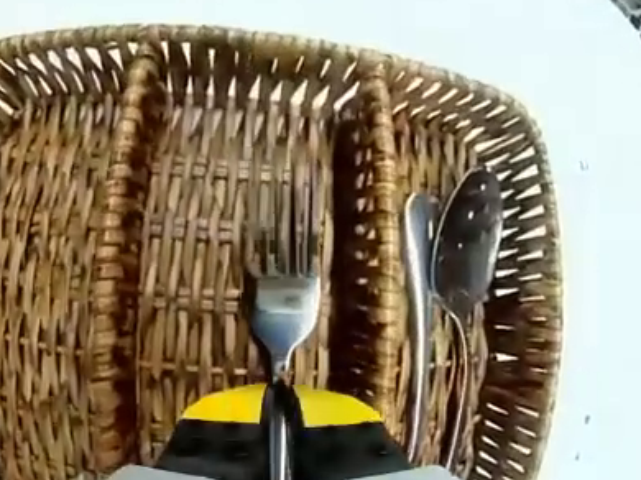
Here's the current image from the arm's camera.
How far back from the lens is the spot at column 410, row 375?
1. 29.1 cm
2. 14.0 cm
2
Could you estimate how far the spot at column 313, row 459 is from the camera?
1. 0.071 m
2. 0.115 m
1
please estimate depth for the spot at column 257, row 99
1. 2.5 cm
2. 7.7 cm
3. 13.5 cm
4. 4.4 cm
3
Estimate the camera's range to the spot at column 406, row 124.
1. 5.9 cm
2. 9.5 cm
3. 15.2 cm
3
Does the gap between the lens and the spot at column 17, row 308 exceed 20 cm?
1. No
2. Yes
1
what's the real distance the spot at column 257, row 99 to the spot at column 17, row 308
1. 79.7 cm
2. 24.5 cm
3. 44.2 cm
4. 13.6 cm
4
